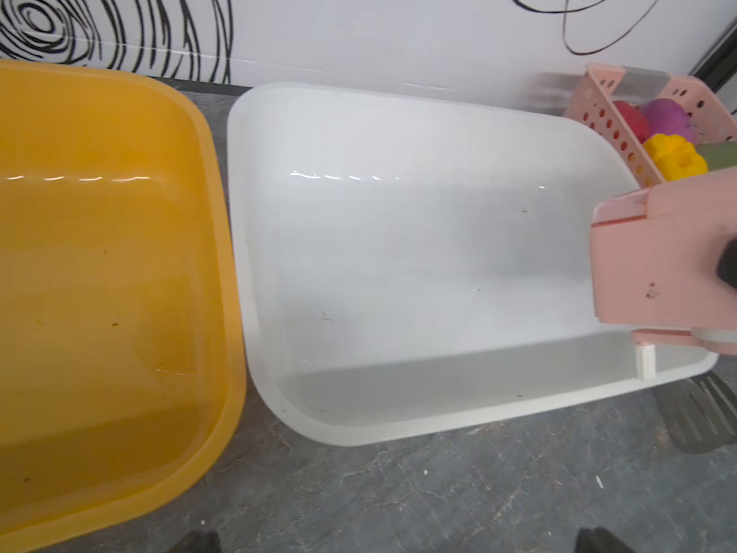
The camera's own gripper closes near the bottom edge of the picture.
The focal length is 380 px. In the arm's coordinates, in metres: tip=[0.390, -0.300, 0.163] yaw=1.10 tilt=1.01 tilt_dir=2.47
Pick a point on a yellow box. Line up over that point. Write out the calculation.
Yellow box: at (29, 279)
Spot straight below the gripper: (313, 550)
Error right in the picture ≈ -0.189 m
Error up in the picture ≈ 0.138 m
Picture right, in the arm's axes = (cos(yaw), sin(yaw)) = (cos(1.10), sin(1.10)) = (0.454, 0.891)
Picture up, in the arm's axes = (-sin(yaw), cos(yaw)) = (-0.891, 0.454)
Move = error right * picture right + error up * picture up = -0.189 * (0.454, 0.891) + 0.138 * (-0.891, 0.454) = (-0.209, -0.106) m
Target = tip + move = (0.390, -0.300) + (-0.209, -0.106) = (0.181, -0.406) m
Length of the move = sqrt((-0.209)^2 + (-0.106)^2) = 0.234 m
Lined up already (within 0.02 m)? 0.234 >= 0.02, so no
